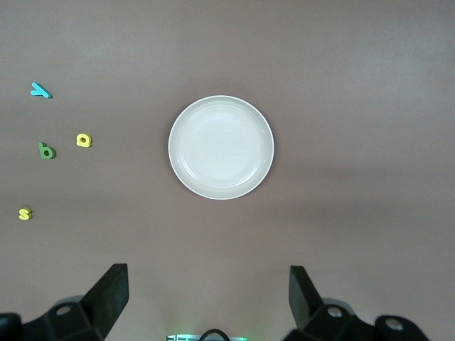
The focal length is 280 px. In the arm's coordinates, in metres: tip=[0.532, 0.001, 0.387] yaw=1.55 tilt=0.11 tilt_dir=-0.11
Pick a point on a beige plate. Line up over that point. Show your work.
Beige plate: at (221, 147)
Spot straight below the gripper: (223, 157)
Gap right in the image: about -0.003 m
Gap up in the image: about 0.020 m
Image right, in the arm's axes = (cos(yaw), sin(yaw)) = (cos(1.55), sin(1.55)) = (0.021, 1.000)
Image up, in the arm's axes = (-sin(yaw), cos(yaw)) = (-1.000, 0.021)
Move = gap right * image right + gap up * image up = -0.003 * (0.021, 1.000) + 0.020 * (-1.000, 0.021) = (-0.020, -0.003) m
Target = tip + move = (0.532, 0.001) + (-0.020, -0.003) = (0.512, -0.002) m
Distance to move = sqrt((-0.020)^2 + (-0.003)^2) = 0.02022 m
Lined up to begin with (within 0.02 m)? 0.02022 >= 0.02, so no
